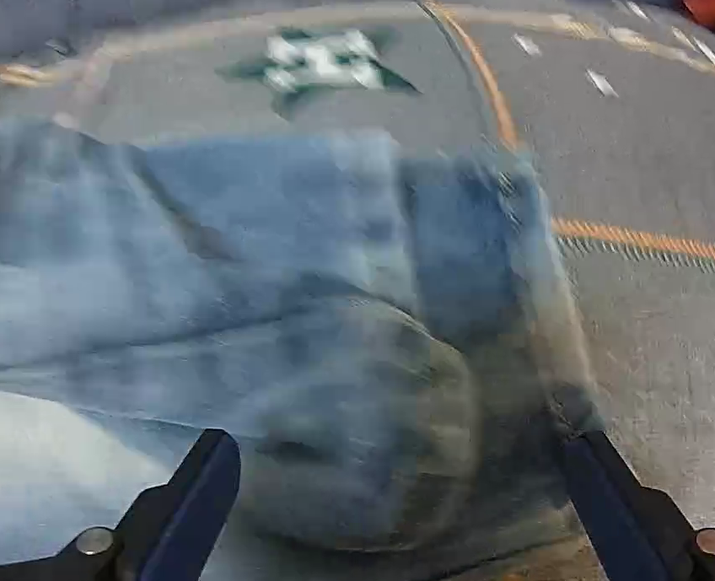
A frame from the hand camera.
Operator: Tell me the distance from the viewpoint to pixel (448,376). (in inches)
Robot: 7 in
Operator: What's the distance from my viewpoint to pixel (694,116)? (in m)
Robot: 0.27 m
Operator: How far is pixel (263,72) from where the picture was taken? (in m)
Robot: 0.27 m
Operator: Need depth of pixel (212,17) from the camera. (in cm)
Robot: 34 cm
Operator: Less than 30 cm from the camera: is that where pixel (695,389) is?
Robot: Yes
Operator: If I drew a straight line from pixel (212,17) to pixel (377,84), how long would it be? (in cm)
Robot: 17 cm
